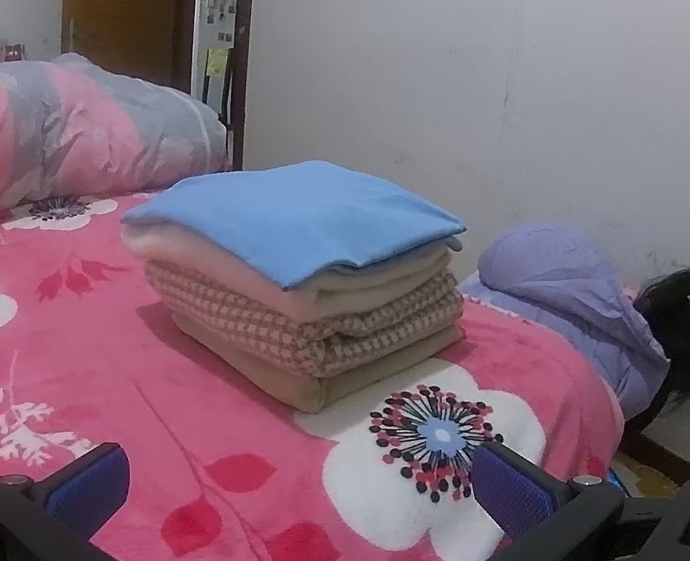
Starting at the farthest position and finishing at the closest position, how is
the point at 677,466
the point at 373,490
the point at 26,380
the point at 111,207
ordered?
the point at 677,466 → the point at 111,207 → the point at 26,380 → the point at 373,490

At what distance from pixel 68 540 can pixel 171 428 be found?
1.248ft

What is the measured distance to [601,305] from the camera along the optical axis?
2.405ft

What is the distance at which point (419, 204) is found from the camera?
0.531m

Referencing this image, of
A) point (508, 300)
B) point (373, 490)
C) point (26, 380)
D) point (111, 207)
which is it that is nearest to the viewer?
point (373, 490)

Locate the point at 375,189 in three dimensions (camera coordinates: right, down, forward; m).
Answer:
(0.031, -0.090, 0.532)

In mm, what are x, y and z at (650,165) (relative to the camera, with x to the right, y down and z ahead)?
(709, -275, 1086)

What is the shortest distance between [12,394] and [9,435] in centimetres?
6.6

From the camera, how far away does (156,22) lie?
2439 millimetres

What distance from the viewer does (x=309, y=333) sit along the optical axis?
1.391ft

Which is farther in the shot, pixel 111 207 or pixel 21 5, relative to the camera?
pixel 21 5

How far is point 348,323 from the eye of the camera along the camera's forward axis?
0.452m

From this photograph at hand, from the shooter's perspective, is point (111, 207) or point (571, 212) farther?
point (571, 212)

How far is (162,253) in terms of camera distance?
50.0 cm

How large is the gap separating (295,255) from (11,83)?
0.779m

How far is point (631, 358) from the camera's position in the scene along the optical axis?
73.2cm

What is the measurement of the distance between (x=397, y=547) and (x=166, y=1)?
2.848m

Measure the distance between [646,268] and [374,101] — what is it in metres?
0.977

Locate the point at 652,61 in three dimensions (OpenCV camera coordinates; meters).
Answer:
(0.710, -0.511, 1.018)

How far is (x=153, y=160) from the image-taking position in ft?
3.458

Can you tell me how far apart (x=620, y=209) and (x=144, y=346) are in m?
1.102

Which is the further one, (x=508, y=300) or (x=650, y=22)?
(x=650, y=22)

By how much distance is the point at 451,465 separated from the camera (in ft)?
1.397
